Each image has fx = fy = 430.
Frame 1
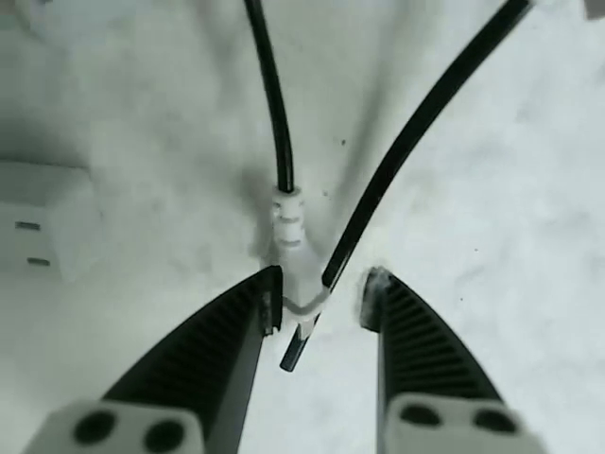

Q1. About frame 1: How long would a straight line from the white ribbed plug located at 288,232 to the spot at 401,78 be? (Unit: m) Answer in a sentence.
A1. The distance from the white ribbed plug located at 288,232 to the spot at 401,78 is 0.05 m.

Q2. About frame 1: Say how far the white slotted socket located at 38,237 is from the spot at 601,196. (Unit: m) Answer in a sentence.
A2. The white slotted socket located at 38,237 and the spot at 601,196 sit about 0.16 m from each other.

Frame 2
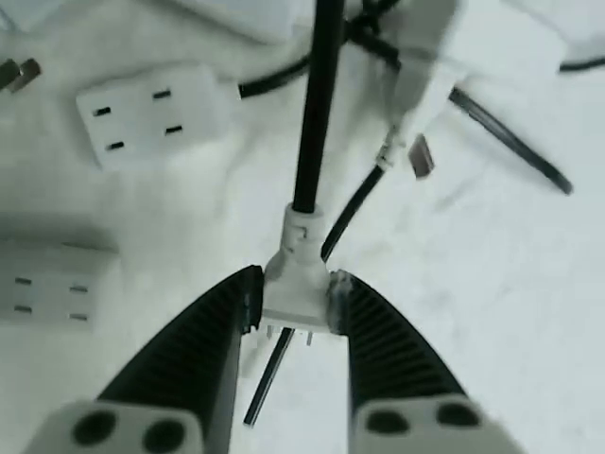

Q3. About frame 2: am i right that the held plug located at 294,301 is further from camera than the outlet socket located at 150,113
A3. no

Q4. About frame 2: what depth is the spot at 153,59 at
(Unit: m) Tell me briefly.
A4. The depth at the spot at 153,59 is 0.17 m.

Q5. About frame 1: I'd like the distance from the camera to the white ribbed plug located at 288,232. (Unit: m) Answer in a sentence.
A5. The range from the camera to the white ribbed plug located at 288,232 is 0.12 m.

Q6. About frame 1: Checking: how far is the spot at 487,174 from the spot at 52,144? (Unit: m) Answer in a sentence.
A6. Going straight from the spot at 487,174 to the spot at 52,144 covers 0.13 m.

